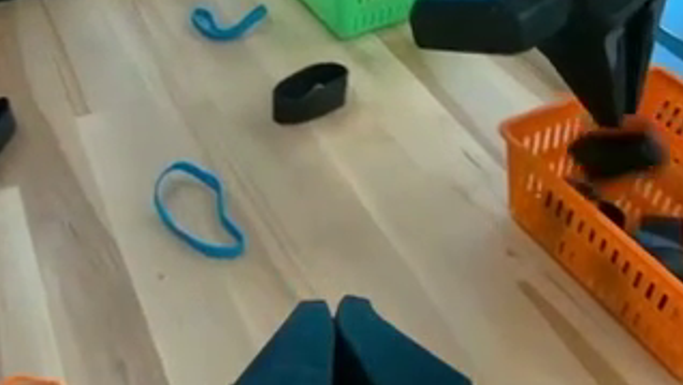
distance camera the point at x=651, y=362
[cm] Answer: That's 33.6 centimeters.
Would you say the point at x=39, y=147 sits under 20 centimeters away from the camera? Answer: no
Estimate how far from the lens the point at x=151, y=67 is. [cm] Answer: 48.2 centimeters, roughly.
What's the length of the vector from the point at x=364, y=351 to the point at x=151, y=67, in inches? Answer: About 17.1 inches apart.
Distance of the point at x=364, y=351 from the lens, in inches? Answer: The camera is 3.3 inches from the point at x=364, y=351.
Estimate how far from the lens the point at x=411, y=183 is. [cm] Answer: 41.1 centimeters from the camera.
